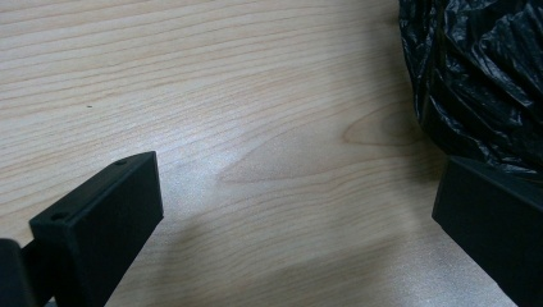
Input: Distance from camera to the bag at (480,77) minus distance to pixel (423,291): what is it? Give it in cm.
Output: -2
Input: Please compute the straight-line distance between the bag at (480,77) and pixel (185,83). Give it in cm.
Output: 12
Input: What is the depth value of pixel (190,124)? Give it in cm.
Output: 13
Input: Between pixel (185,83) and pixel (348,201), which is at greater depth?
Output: pixel (185,83)
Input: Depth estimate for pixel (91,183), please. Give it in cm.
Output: 7
